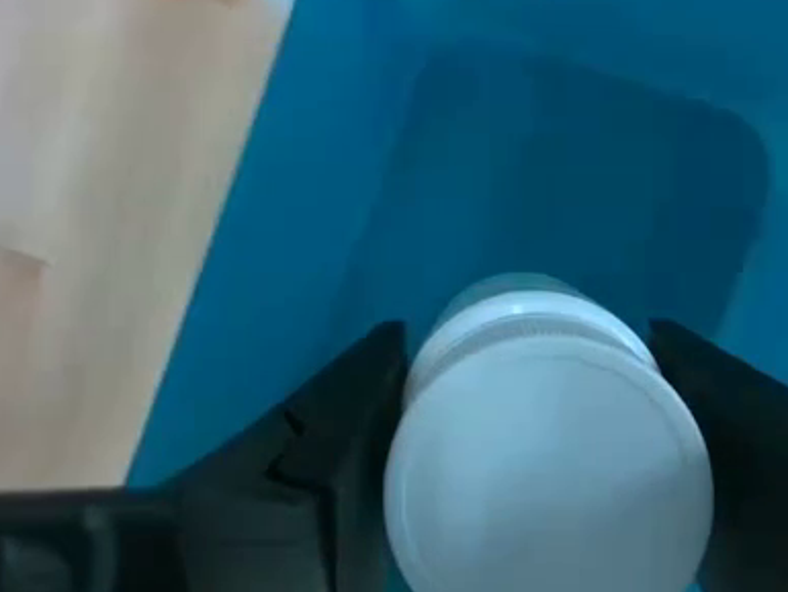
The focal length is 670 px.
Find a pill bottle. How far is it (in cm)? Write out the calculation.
Pixel: (533, 443)
Edge pixels: (391, 444), (705, 444)
Span in pixels = 705 − 391 = 314 px
Physical span ≈ 3.4 cm
Distance from the camera = focal length × physical span / span in pixels = 670 × 3.4 / 314 = 7.3 cm
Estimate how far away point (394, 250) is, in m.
0.201
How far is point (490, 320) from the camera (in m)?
0.085
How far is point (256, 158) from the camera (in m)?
0.138
